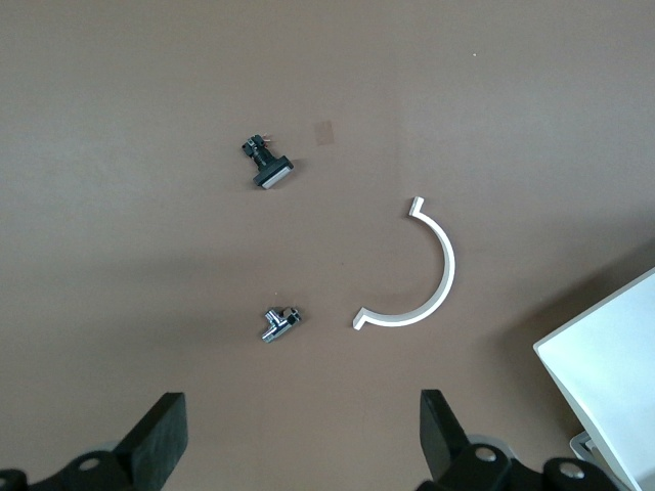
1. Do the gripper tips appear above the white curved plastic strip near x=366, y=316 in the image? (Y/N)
N.
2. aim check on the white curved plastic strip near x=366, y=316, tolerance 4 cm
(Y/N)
N.
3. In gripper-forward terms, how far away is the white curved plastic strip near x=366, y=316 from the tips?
363 mm.
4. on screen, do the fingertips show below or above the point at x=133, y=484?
Above.
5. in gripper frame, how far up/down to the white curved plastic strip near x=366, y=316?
Down: 59 mm.
